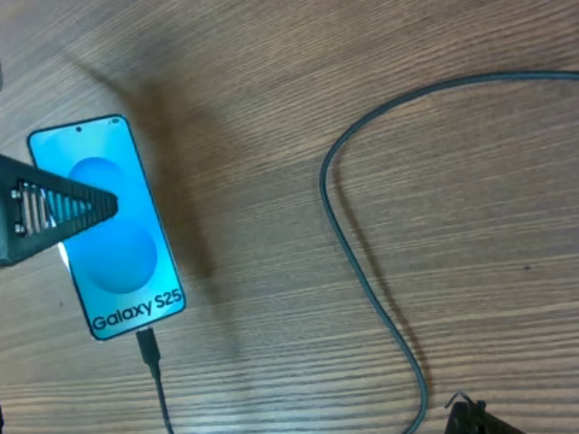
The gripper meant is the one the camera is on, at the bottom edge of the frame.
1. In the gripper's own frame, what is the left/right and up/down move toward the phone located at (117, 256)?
It's 7.4cm left and 6.1cm down.
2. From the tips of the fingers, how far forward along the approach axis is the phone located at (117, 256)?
21.3cm along the approach axis.
